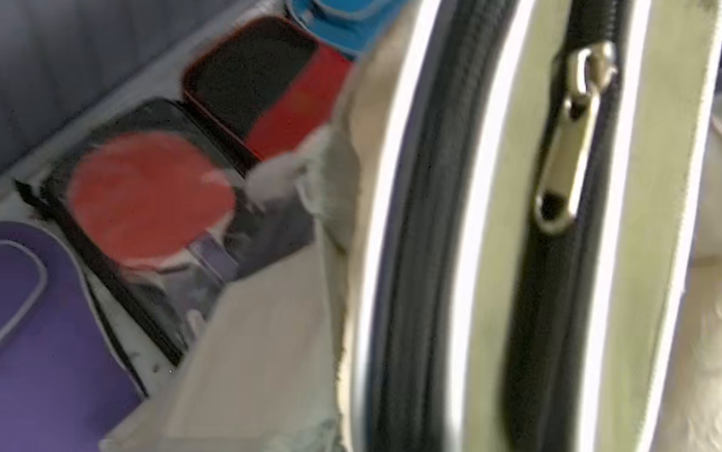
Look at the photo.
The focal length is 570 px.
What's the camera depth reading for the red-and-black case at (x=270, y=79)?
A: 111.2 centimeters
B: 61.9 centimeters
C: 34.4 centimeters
B
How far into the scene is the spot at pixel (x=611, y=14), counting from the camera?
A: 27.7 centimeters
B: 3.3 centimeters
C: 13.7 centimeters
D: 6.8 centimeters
C
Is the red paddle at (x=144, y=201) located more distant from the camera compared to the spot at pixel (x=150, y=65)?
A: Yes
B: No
B
